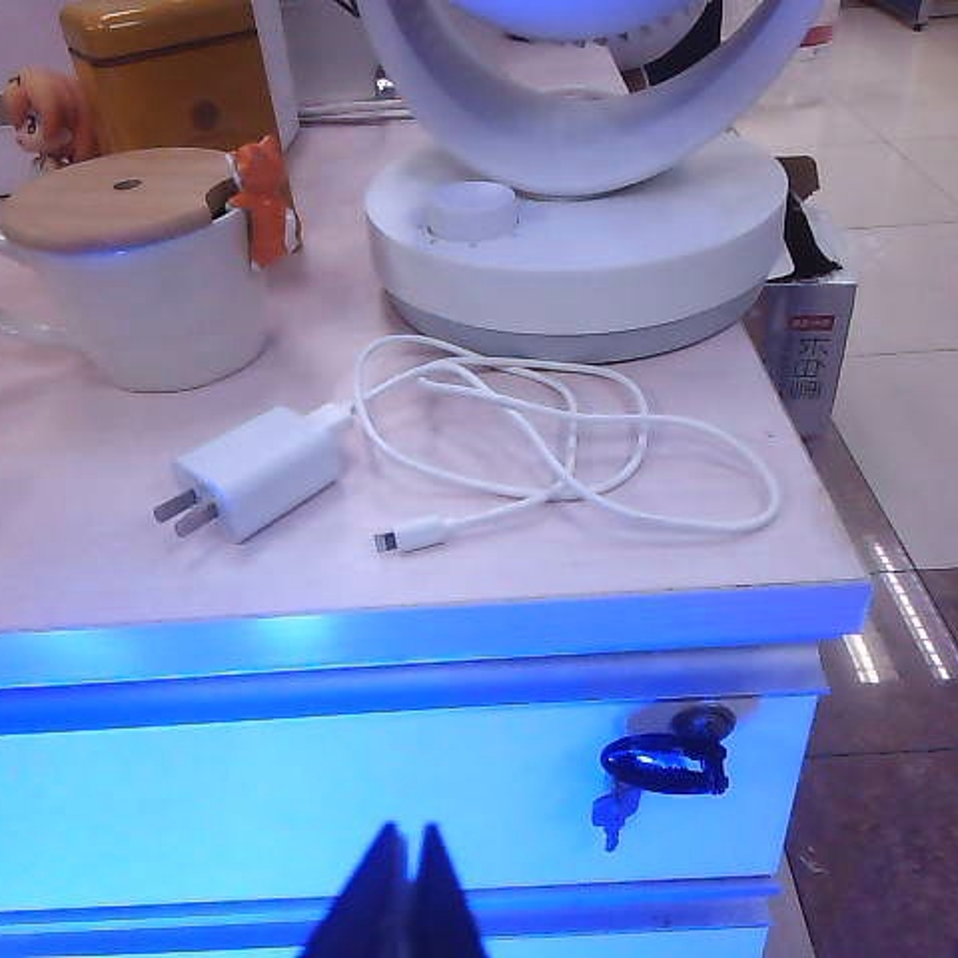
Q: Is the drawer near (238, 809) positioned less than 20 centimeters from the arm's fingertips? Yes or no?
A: no
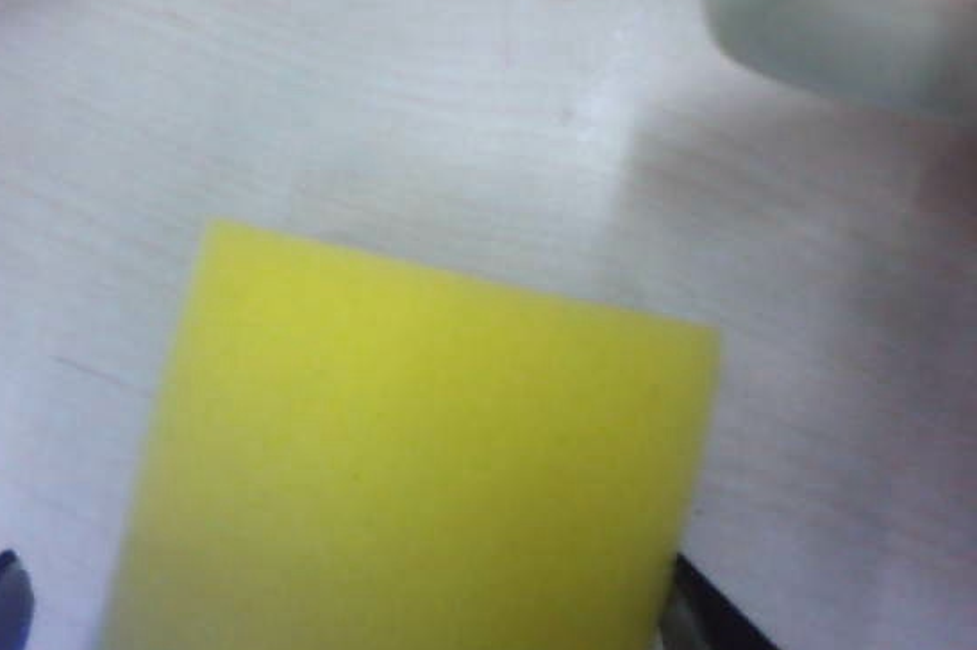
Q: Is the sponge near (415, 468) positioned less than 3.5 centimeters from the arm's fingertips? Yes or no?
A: yes
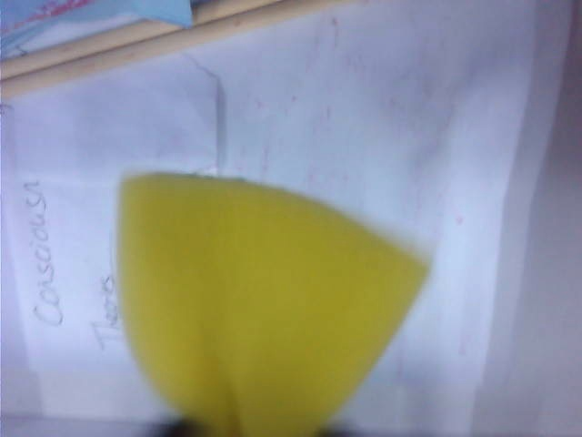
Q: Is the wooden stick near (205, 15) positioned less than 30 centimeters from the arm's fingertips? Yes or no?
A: yes
